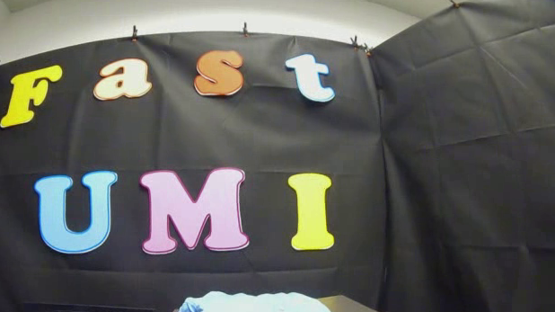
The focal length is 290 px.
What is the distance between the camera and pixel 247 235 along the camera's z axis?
896 millimetres

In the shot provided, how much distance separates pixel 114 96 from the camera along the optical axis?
1.001 meters

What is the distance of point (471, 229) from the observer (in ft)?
2.237

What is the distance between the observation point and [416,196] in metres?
0.916

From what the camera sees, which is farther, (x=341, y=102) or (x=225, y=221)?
(x=341, y=102)

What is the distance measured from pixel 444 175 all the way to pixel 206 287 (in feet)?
2.816

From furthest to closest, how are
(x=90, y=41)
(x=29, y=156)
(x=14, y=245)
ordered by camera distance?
(x=90, y=41) > (x=29, y=156) > (x=14, y=245)

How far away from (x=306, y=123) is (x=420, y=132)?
1.374ft

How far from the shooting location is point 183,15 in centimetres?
130.5

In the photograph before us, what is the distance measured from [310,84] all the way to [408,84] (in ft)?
1.292

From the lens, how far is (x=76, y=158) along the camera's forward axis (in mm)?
870

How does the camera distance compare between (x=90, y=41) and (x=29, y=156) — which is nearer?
(x=29, y=156)

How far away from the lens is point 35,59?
3.310 feet

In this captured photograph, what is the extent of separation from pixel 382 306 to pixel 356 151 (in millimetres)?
652

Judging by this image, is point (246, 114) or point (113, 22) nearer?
point (246, 114)

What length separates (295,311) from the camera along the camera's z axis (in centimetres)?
42.3

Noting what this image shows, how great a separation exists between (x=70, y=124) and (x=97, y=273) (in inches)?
25.39

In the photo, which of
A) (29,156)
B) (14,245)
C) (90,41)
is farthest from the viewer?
(90,41)

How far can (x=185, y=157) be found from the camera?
0.957 meters

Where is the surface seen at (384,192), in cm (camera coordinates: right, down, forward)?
(40.2, 13.8, 104.3)

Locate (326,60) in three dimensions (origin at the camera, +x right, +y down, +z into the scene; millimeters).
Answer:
(230, -504, 1271)

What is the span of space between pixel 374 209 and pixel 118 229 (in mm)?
886

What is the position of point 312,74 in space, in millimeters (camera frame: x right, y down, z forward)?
(154, -405, 1216)
